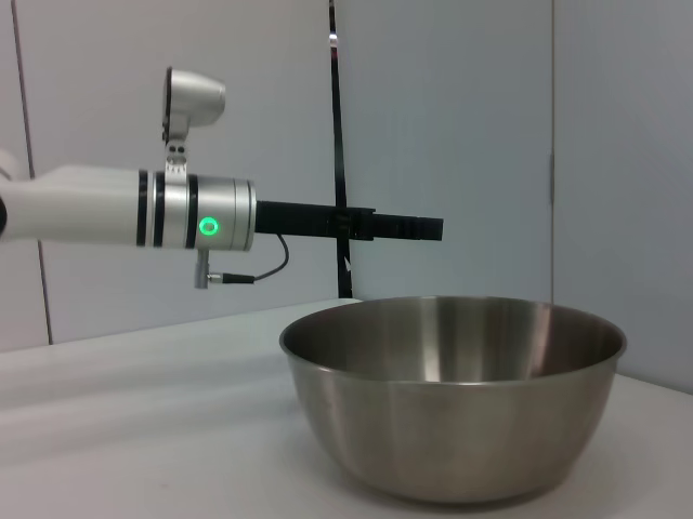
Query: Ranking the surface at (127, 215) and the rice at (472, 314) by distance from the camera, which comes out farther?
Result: Rice not found
